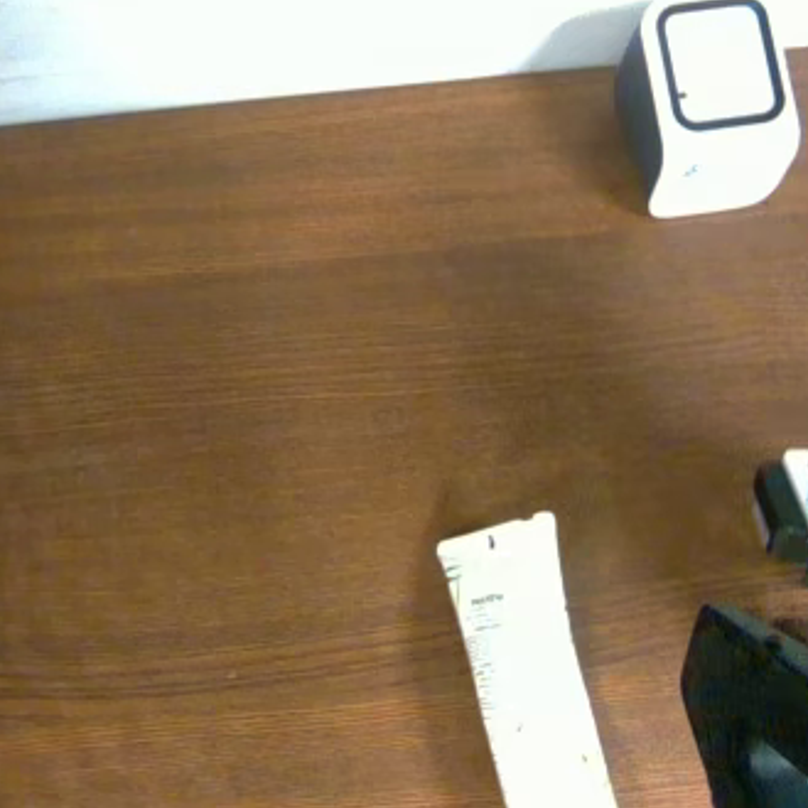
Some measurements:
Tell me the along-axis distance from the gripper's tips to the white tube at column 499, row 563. 0.279 metres
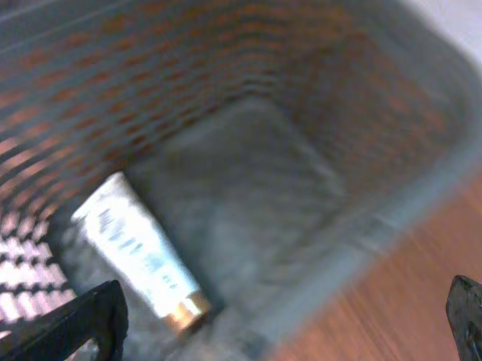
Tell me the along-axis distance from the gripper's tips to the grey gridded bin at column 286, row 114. 0.410 metres
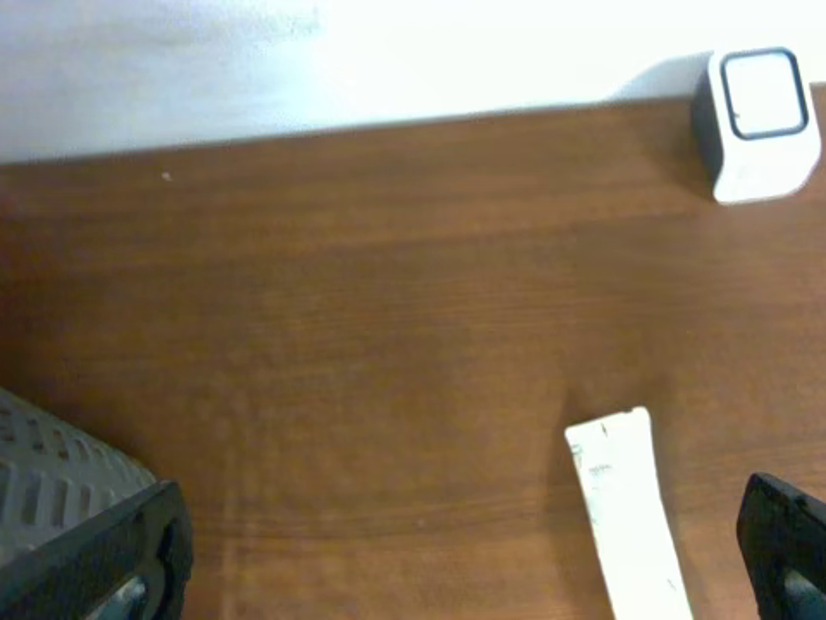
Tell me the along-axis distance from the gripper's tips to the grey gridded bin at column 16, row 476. 0.140 metres
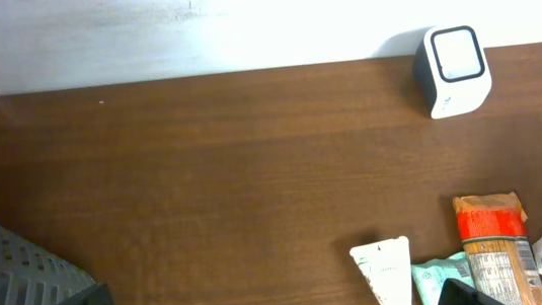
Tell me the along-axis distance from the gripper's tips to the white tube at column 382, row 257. 0.275 metres
